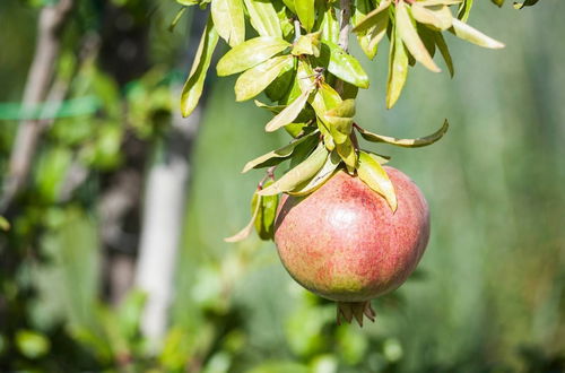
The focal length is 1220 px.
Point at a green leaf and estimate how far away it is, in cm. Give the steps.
Location: (199, 70)
Edges: (184, 115), (210, 19)
Size in the image = sqrt((210 - 184)^2 + (115 - 19)^2) = 99 px
Physical size ≈ 5.5 cm
Depth = focal length * physical size / size in the image = 1220 * 5.5 / 99 = 67.8 cm
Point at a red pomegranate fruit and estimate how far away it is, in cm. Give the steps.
Location: (353, 240)
Edges: (280, 258), (428, 222)
Size in the image = sqrt((428 - 280)^2 + (258 - 222)^2) = 152 px
Physical size ≈ 8.1 cm
Depth = focal length * physical size / size in the image = 1220 * 8.1 / 152 = 65.0 cm
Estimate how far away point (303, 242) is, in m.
0.65
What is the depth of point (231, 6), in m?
0.67
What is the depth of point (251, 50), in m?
0.65
